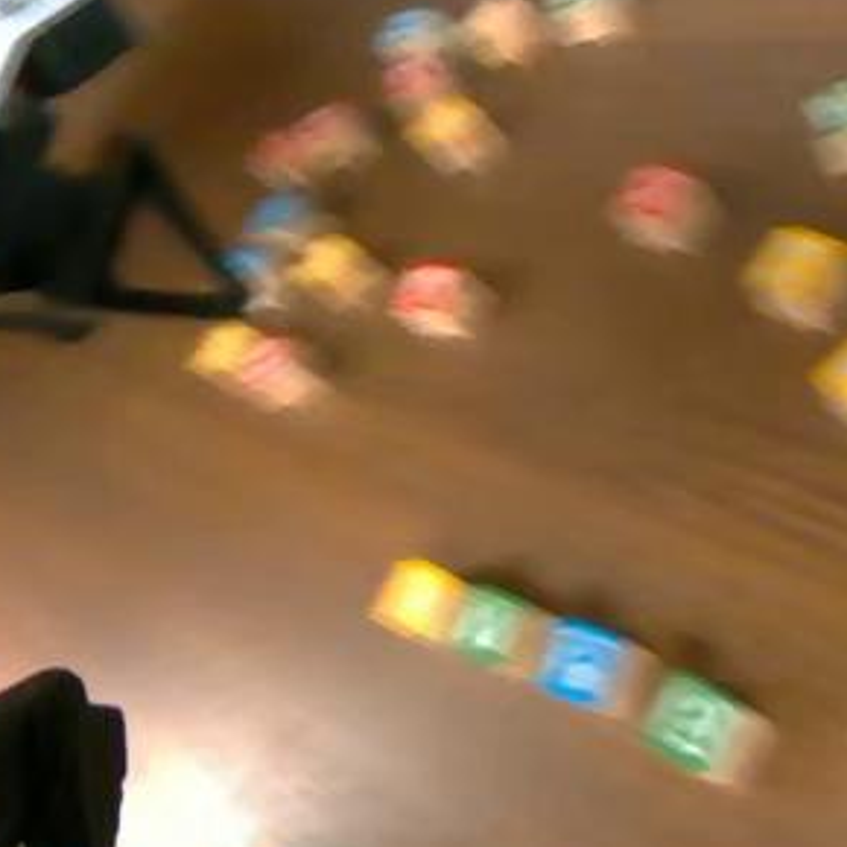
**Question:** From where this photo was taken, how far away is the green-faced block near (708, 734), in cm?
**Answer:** 37.2 centimetres

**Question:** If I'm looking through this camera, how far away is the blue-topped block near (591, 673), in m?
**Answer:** 0.385 metres

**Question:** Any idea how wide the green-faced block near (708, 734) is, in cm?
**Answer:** 4.7 centimetres

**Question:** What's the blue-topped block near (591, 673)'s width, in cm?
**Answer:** 3.1 centimetres

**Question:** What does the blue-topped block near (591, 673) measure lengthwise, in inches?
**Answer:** 1.8 inches

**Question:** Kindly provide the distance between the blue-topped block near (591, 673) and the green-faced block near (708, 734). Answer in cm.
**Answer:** 5.2 centimetres

